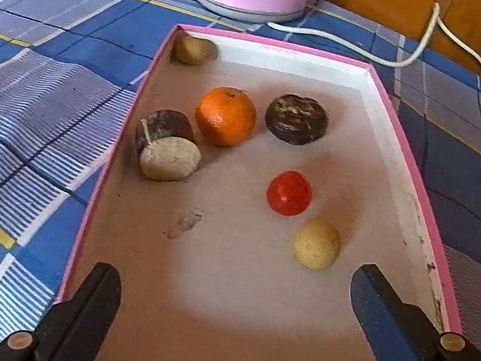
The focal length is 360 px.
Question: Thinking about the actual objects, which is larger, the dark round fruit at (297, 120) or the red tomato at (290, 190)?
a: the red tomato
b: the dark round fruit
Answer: b

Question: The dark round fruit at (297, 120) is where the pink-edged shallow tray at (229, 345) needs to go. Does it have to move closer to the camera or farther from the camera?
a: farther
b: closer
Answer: a

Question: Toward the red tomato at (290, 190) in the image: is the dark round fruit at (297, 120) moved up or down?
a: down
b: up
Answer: a

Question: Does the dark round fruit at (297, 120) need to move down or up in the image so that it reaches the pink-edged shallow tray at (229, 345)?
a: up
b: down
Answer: b

